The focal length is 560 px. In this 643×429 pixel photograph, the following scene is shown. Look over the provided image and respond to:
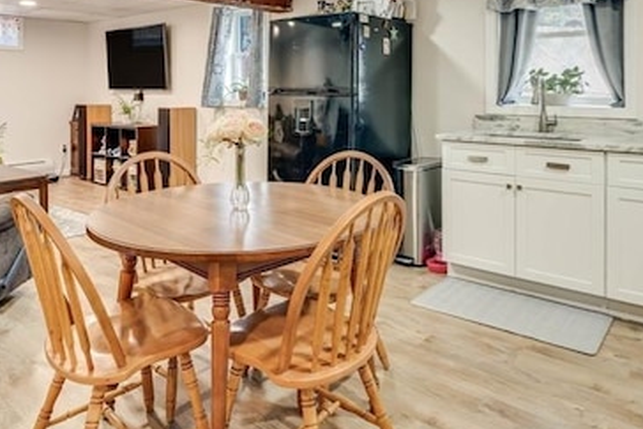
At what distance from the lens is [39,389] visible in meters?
2.41

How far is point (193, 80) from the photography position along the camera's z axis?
6287 mm

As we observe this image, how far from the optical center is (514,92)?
3.94 metres

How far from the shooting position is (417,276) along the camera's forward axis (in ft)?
12.7

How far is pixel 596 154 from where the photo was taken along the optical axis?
3.09 meters

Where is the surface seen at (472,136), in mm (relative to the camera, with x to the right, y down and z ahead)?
(960, -505, 3528)

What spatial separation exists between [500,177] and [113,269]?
2.65 m

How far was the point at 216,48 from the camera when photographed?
231 inches

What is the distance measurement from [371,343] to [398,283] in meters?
1.96

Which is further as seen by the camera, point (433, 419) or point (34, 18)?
point (34, 18)

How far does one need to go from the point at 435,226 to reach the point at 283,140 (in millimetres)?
1323

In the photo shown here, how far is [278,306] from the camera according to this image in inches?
81.0

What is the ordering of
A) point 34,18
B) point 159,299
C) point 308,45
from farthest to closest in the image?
1. point 34,18
2. point 308,45
3. point 159,299

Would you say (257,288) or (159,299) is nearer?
(159,299)

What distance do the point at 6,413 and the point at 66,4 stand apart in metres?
5.28

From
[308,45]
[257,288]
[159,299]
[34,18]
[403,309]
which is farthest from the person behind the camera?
[34,18]

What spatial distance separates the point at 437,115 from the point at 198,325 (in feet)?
9.72

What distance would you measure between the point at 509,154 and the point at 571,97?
2.48ft

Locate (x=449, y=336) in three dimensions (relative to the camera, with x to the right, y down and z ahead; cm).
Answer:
(65, 61, 296)

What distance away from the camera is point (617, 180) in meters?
3.04

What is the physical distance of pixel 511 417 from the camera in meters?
2.26

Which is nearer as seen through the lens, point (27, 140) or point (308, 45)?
point (308, 45)

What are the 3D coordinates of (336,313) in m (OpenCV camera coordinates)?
(0.04, 0.28, 1.64)
